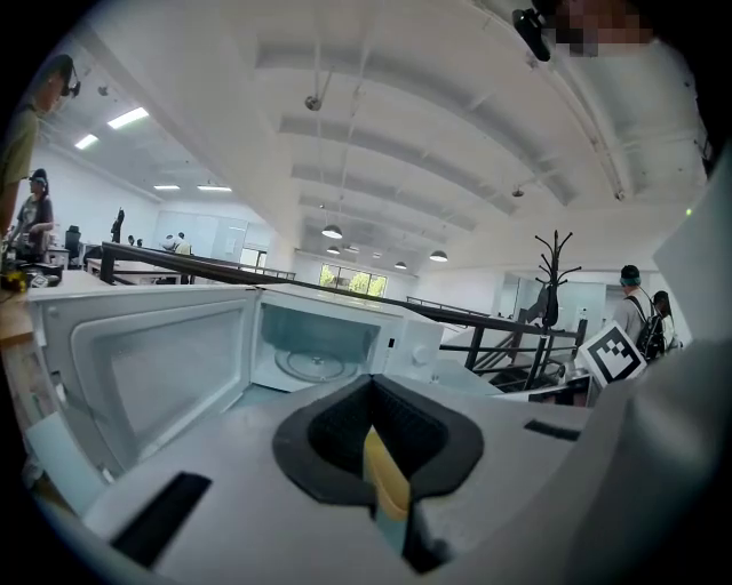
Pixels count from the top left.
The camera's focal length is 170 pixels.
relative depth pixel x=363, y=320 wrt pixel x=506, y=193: -2.57 metres.
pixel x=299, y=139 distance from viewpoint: 2.66 metres.
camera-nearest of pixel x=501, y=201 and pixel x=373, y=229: Pixel x=501, y=201.
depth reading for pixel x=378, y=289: 6.37 metres.
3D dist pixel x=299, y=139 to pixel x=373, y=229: 3.70 metres.
